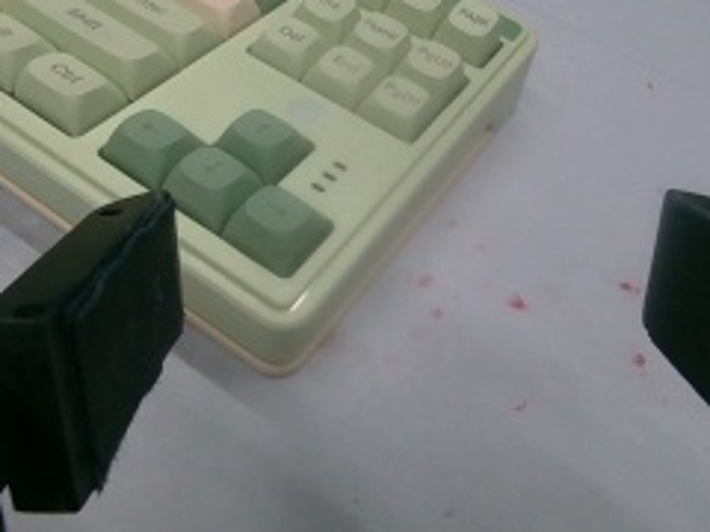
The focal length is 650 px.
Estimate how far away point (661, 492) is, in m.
0.155
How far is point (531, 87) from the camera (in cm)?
26.2
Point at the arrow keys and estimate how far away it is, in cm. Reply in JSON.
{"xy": [217, 181], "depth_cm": 14.8}
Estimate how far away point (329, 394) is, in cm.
15.2
